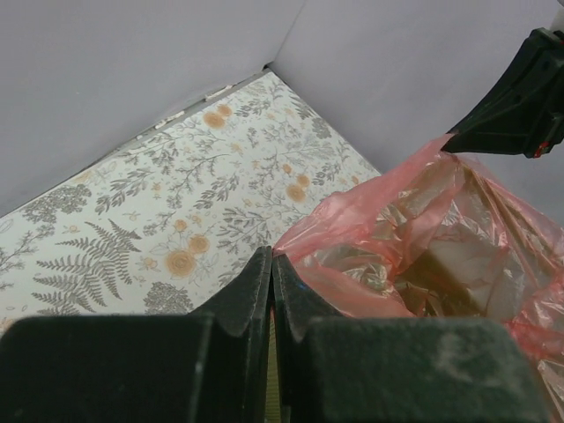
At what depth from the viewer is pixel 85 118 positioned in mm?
424

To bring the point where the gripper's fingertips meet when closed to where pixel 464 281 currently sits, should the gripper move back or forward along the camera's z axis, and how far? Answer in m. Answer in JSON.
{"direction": "forward", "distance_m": 0.176}

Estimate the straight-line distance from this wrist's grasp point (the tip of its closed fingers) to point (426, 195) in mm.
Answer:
232

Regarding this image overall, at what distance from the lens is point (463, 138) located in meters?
0.351

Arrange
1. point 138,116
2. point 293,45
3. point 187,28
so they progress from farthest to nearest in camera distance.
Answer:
point 293,45, point 138,116, point 187,28

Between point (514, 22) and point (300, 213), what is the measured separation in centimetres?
49.2

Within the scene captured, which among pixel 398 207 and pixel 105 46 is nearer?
pixel 398 207

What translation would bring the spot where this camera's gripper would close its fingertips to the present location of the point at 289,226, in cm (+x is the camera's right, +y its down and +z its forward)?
(2.6, 0.3, 45.2)

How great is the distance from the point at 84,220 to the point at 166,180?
0.134 m

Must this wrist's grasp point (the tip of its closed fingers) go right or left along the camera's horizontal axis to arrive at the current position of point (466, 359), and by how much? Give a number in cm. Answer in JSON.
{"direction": "right", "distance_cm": 1.9}

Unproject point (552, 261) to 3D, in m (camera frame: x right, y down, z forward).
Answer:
(0.264, 0.044, 0.325)

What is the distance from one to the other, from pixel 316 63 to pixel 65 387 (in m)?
0.846

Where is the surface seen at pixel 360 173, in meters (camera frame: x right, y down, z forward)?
(0.192, -0.093, 0.775)

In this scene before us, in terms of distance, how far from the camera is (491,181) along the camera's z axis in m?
0.353

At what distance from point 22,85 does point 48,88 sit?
2.9 cm

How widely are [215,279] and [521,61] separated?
0.426 m

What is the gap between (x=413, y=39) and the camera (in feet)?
2.194

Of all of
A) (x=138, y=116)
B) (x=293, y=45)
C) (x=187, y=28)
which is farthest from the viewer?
(x=293, y=45)

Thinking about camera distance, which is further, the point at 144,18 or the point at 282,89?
the point at 282,89

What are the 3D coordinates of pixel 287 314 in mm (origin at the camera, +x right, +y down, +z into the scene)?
(3, 23, 78)

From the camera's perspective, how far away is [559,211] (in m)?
0.718

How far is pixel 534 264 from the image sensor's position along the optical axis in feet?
1.070

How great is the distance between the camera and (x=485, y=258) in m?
0.330

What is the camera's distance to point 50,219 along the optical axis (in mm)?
424

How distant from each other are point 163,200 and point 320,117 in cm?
45.3

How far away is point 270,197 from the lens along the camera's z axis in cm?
61.2
